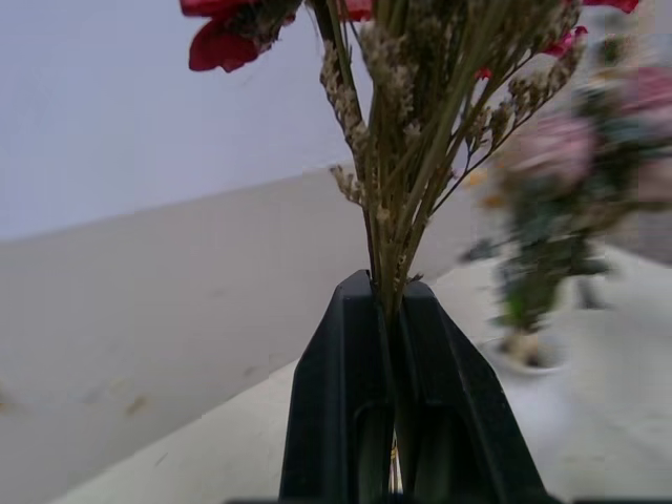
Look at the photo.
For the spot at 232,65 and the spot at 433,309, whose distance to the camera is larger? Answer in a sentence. The spot at 232,65 is more distant.
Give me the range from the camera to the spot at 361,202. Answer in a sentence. The depth is 3.0 inches.
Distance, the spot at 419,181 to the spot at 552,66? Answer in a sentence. They're about 1.6 inches apart.
